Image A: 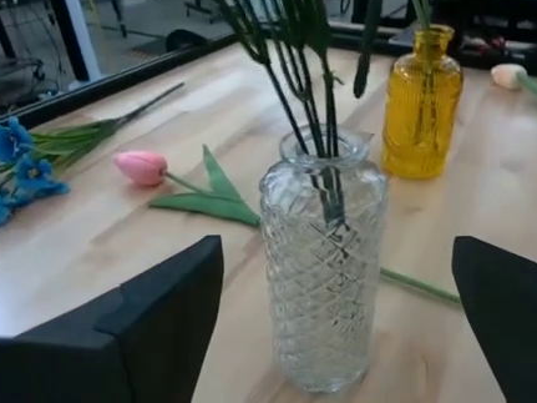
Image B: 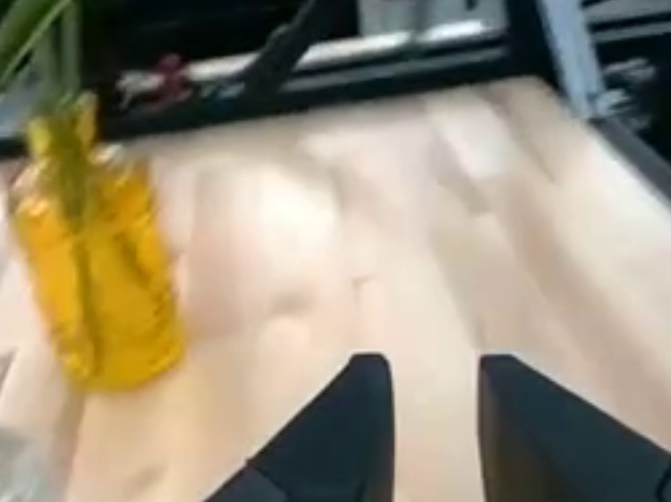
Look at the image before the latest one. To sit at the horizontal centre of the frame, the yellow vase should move left.
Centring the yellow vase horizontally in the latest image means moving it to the right.
